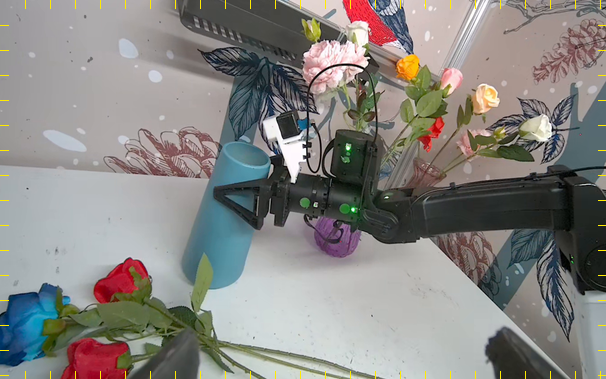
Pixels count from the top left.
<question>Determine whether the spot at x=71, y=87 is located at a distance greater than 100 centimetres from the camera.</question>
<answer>No.</answer>
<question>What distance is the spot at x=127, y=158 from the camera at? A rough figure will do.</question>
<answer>70 centimetres.</answer>
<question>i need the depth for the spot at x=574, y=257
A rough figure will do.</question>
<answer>31 centimetres.</answer>
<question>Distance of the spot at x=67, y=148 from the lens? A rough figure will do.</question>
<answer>65 centimetres.</answer>
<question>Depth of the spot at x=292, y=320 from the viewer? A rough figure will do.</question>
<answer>52 centimetres.</answer>
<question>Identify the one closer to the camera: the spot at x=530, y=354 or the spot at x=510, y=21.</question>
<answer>The spot at x=530, y=354.</answer>
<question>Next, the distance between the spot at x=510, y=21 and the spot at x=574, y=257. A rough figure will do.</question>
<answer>76 centimetres.</answer>
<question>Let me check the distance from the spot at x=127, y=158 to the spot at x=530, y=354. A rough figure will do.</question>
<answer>77 centimetres.</answer>
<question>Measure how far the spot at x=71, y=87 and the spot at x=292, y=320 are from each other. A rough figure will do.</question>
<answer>56 centimetres.</answer>
